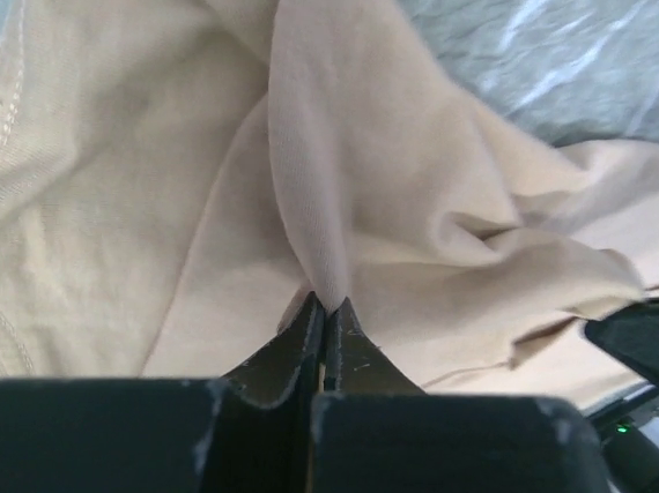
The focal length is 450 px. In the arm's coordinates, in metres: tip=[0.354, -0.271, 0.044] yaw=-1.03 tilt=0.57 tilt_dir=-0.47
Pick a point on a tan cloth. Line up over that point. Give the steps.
Tan cloth: at (208, 140)
Where the gripper would land: (297, 257)
Error right in the image: about -0.025 m
Error up in the image: about 0.050 m
Image right, in the arm's axes = (cos(yaw), sin(yaw)) = (cos(-1.03), sin(-1.03)) = (0.515, -0.857)
Image up, in the arm's axes = (-sin(yaw), cos(yaw)) = (0.857, 0.515)
Move = error right * image right + error up * image up = -0.025 * (0.515, -0.857) + 0.050 * (0.857, 0.515) = (0.030, 0.047) m
New position = tip + move = (0.354, -0.271) + (0.030, 0.047) = (0.384, -0.224) m
Length of the move = sqrt(0.030^2 + 0.047^2) = 0.056 m
Lined up to begin with (within 0.02 m)? 0.056 >= 0.02, so no
